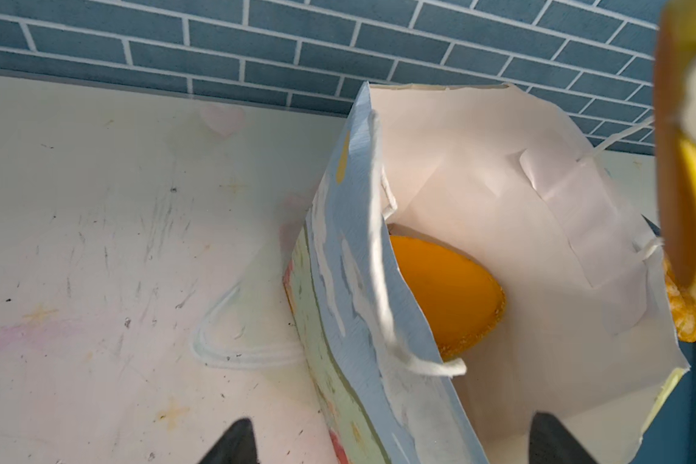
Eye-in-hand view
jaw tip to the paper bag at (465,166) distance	210 mm
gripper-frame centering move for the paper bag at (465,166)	right by 55 mm, down by 24 mm
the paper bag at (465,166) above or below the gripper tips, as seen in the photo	above
